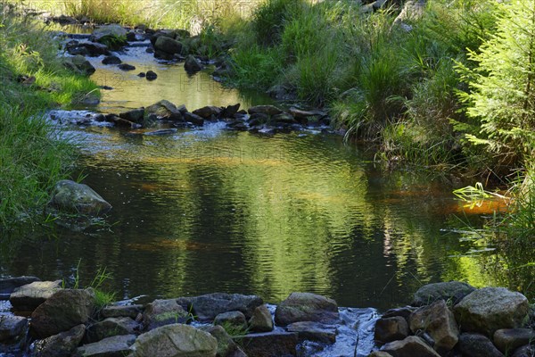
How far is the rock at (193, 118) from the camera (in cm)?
1839.0
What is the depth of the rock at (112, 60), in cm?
2719.7
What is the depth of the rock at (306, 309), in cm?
779.4
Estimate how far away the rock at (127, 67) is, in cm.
2637.1
